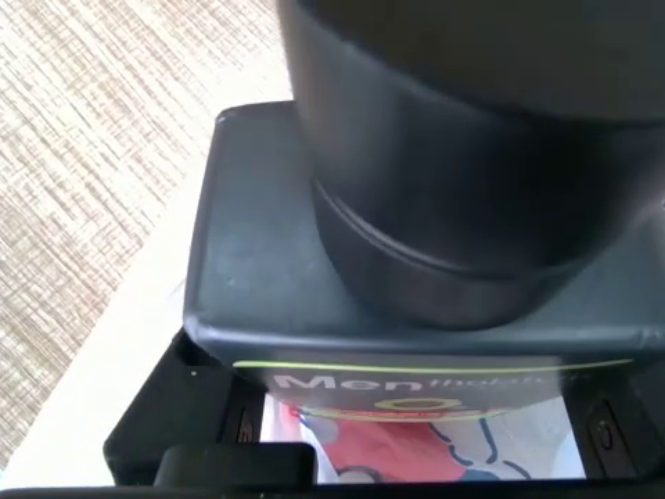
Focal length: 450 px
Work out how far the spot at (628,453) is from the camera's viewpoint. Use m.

Roughly 0.073 metres

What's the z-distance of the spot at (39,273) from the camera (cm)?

Roughly 15.1 centimetres

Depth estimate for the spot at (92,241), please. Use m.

Roughly 0.154 metres

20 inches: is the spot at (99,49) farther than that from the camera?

No

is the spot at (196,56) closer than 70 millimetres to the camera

No

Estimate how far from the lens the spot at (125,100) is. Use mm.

Roughly 161 millimetres

